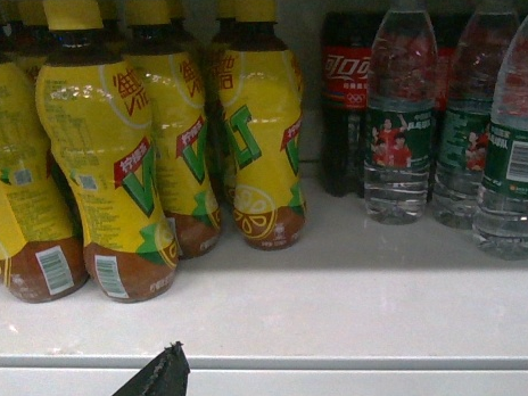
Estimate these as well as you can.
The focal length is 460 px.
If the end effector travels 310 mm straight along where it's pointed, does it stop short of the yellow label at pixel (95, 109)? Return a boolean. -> false
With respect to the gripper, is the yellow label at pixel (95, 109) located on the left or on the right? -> I'm going with left.
